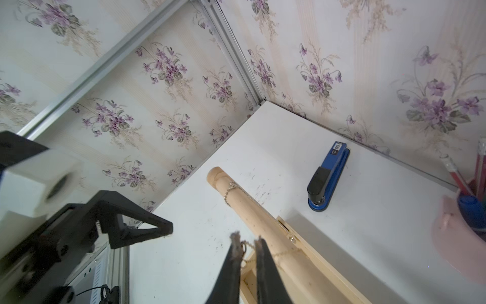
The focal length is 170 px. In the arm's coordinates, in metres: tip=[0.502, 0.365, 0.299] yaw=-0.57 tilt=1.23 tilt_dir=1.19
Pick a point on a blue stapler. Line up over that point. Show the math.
Blue stapler: pixel (321, 187)
Spot straight below the gripper: (325, 291)
Gap right in the picture ≈ 0.043 m, after correcting for the viewing angle (in raw pixels, the point is left of the landing spot)
Gap up in the picture ≈ 0.145 m
Picture right, in the arm's axes = (cos(yaw), sin(yaw)) = (cos(-0.57), sin(-0.57)) = (0.842, -0.540)
Picture up, in the arm's axes = (-sin(yaw), cos(yaw)) = (0.540, 0.842)
Move = gap right × picture right + gap up × picture up = 0.043 × (0.842, -0.540) + 0.145 × (0.540, 0.842) = (0.115, 0.099) m
Goal = tip + move = (0.502, 0.365) + (0.115, 0.099) = (0.617, 0.464) m
Length of the move = √(0.115² + 0.099²) = 0.152 m
Lined up before the move (within 0.02 m)? 0.152 ≥ 0.02, so no
